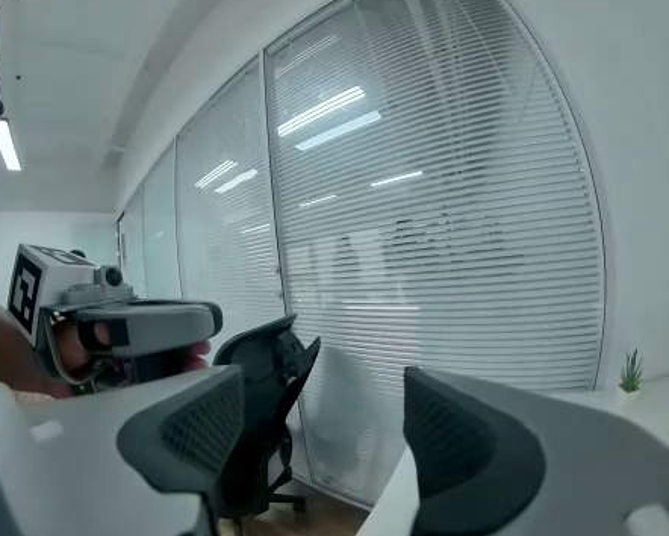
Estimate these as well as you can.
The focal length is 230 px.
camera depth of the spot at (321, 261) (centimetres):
89.5
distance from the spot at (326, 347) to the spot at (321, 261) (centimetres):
35.3
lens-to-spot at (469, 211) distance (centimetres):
62.7
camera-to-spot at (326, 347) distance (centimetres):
91.3
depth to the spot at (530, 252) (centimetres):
55.5
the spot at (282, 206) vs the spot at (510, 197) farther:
spot at (282, 206)
